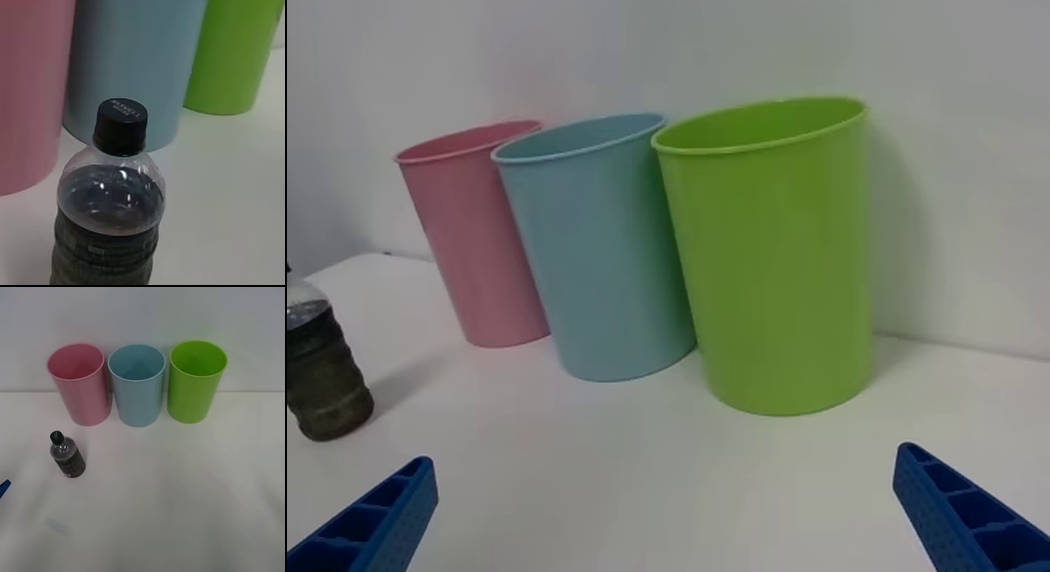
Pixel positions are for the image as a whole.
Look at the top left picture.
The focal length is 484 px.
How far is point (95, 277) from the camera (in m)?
0.29
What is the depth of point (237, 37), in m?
0.64
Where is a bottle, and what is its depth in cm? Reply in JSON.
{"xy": [107, 233], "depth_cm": 28.2}
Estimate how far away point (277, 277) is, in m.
0.42
